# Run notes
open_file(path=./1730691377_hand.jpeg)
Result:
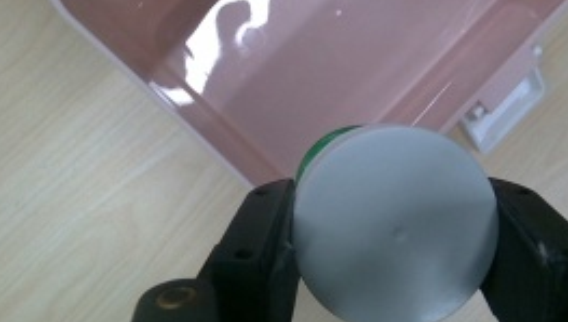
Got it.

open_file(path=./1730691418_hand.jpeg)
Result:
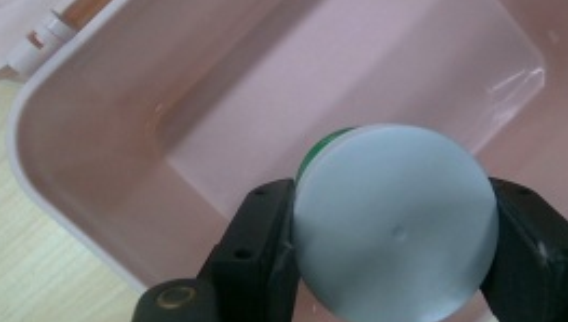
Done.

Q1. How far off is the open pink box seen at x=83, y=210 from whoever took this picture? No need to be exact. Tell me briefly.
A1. Roughly 16 cm.

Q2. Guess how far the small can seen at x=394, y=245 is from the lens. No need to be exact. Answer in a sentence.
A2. I'd say 9 cm.

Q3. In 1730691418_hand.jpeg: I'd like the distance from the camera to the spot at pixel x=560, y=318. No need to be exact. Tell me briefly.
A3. 7 cm from the camera.

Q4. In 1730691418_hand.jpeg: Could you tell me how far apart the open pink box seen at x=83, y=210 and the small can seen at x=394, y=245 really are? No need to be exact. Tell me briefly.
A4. Close to 11 cm.

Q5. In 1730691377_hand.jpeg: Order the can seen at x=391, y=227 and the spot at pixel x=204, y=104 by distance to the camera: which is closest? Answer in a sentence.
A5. The closer one is the can seen at x=391, y=227.

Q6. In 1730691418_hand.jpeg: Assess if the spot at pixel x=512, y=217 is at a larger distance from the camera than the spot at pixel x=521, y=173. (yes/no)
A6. no

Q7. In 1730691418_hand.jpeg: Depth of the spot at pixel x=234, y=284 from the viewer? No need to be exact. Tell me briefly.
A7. Estimated at 7 cm.

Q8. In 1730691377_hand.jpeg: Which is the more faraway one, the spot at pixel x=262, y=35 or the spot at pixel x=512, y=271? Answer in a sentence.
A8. That's the spot at pixel x=262, y=35.

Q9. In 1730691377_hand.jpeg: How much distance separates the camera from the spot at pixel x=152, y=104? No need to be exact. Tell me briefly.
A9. 31 cm.

